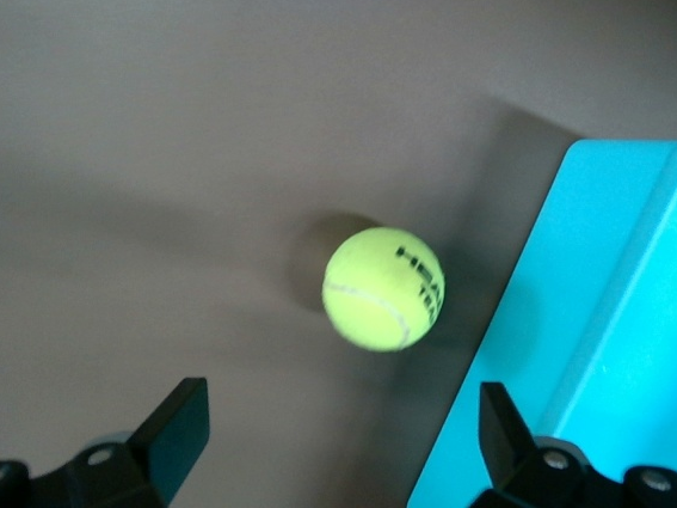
[request] Is it the tennis ball at (383, 288) or the blue bin at (637, 330) that's farther from the camera?
[reply] blue bin
[request] Planning a pinch grasp on the tennis ball at (383, 288): how wide is it (meters)? Leave out the unit.
[reply] 0.066
